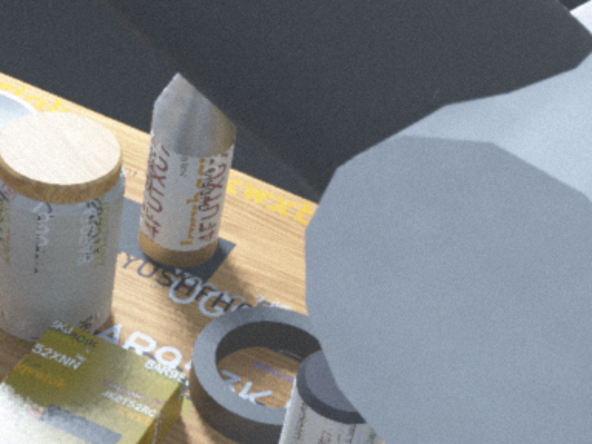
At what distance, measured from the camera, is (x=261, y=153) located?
2.35m

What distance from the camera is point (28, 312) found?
2.771ft

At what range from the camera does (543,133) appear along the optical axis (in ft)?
0.86

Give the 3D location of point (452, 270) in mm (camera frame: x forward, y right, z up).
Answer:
(278, 32, -10)

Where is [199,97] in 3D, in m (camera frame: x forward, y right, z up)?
(0.868, -0.061, 0.078)

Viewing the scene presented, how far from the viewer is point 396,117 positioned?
284mm

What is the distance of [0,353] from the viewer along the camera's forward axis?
0.86 meters

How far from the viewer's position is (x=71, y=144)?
81.7cm

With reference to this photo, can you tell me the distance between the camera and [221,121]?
2.882 feet

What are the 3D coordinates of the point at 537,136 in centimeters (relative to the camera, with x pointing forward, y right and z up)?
(26.2, 4.7, 1.7)

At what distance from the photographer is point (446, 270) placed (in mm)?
279

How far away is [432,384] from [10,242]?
0.56m

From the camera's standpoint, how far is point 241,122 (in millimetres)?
312
